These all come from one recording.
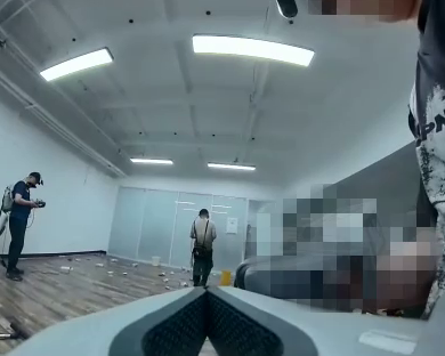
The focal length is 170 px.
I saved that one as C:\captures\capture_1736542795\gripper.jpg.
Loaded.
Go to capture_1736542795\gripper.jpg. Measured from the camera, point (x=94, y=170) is 4.08 meters away.
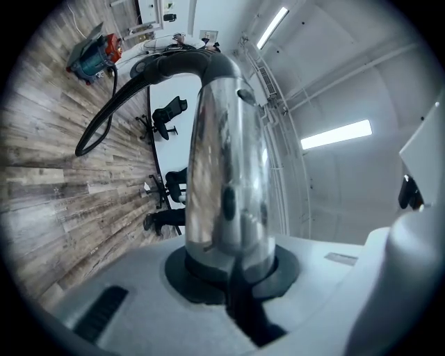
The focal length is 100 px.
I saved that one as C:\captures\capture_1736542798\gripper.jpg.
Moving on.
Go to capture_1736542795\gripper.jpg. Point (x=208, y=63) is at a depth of 2.63 meters.
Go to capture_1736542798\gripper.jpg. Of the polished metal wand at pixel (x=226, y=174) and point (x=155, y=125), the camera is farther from point (x=155, y=125).
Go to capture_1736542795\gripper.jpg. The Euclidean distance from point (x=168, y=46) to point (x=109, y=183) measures 4.23 meters.
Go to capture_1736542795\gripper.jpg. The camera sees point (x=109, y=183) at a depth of 4.70 meters.
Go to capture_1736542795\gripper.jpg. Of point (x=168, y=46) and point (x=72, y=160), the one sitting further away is point (x=72, y=160).
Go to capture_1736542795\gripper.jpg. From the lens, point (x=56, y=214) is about 2.78 meters away.
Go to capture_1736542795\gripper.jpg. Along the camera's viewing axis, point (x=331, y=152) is 3.01 meters out.
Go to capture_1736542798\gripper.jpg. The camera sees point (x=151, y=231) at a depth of 1.22 meters.
